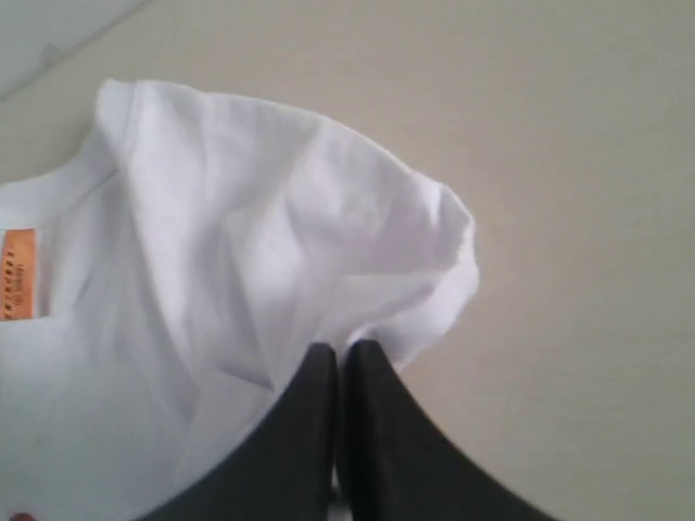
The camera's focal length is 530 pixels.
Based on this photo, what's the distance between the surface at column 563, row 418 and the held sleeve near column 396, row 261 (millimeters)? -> about 59 millimeters
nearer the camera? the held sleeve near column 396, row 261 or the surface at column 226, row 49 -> the held sleeve near column 396, row 261
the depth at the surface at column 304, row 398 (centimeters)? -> about 9.0 centimeters
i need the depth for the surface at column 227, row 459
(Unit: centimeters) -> about 7.3 centimeters
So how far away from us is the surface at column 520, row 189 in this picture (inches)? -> about 6.1 inches
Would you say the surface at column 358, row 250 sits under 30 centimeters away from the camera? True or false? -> true
